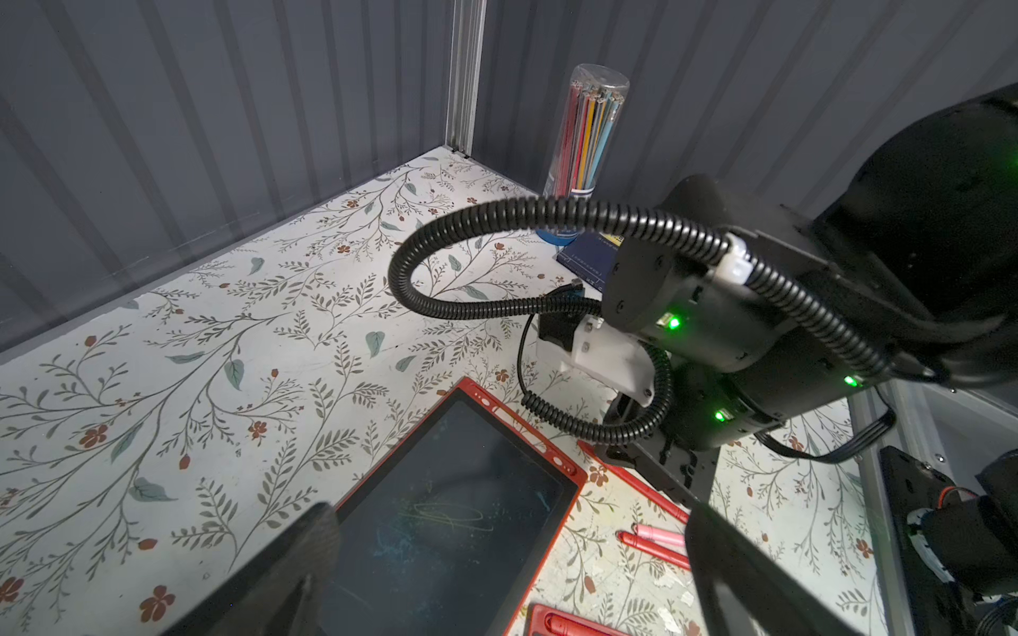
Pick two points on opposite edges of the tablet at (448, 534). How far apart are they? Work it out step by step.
Actual size ≈ 14.6 cm
Edges: (357, 487), (533, 579)
Size in pixels = √((533 − 357)² + (579 − 487)²) = 199 px
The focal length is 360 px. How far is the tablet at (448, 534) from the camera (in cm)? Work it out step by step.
Depth = focal length × actual size ÷ size in pixels = 360 × 14.6 ÷ 199 = 26.4 cm
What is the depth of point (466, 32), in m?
0.58
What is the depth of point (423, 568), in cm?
25.0
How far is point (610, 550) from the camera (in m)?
0.28
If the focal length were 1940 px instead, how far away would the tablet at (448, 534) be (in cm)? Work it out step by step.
Depth = focal length × actual size ÷ size in pixels = 1940 × 14.6 ÷ 199 = 142.3 cm
